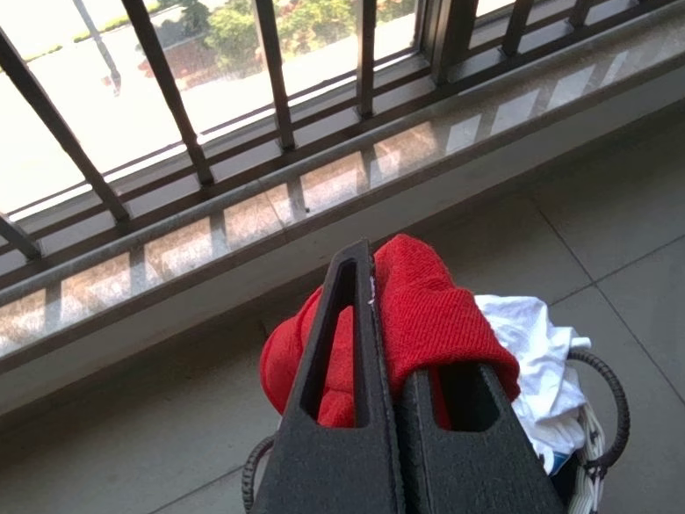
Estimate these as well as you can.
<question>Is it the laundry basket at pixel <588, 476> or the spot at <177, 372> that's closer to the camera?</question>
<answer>The laundry basket at pixel <588, 476>.</answer>
